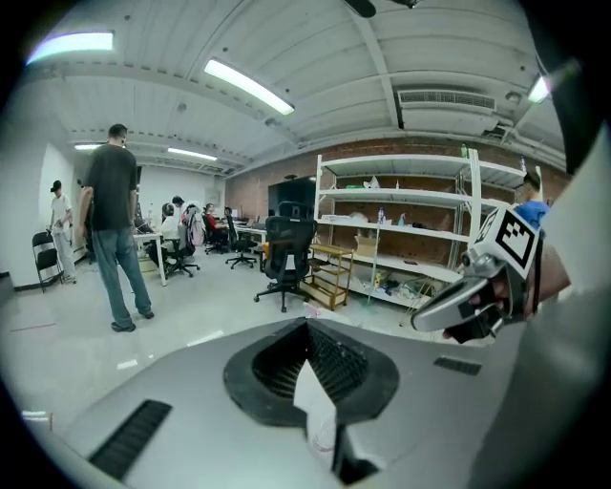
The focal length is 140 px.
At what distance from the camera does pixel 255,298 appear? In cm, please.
around 160.8cm

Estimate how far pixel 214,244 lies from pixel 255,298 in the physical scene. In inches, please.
around 120.3in

